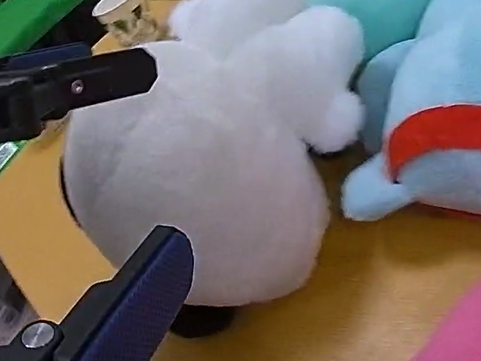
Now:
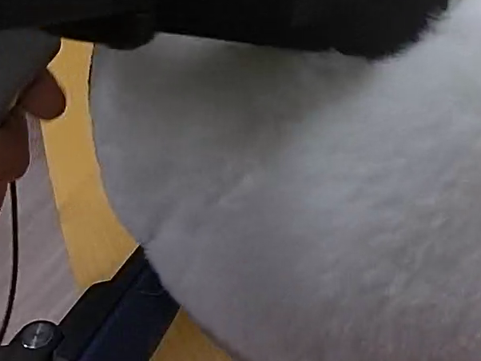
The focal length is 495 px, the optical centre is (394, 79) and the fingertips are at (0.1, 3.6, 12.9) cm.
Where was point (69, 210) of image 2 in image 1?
[29, 270]
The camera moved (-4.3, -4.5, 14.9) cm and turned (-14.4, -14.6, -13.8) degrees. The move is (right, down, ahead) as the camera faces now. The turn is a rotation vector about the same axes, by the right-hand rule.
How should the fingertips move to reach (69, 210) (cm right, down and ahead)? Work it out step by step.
Match in image 1: (29, 270)
Lens distortion: too large to triangulate
Estimated depth ≈ 23.7 cm
Right of the camera ≈ -19.1 cm
Down from the camera ≈ 7.7 cm
Offset = (right, down, depth) − fingertips = (-19.1, 7.7, 23.7) − (0.1, 3.6, 12.9) = (-19.2, 4.1, 10.8) cm
Between the fingers? no
